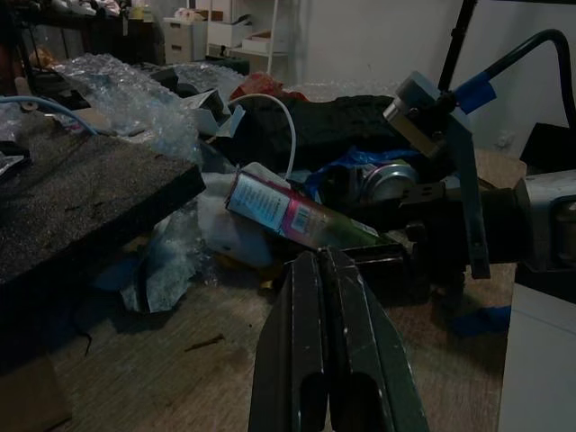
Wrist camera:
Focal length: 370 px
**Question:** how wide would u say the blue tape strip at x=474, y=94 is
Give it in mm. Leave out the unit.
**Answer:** 19

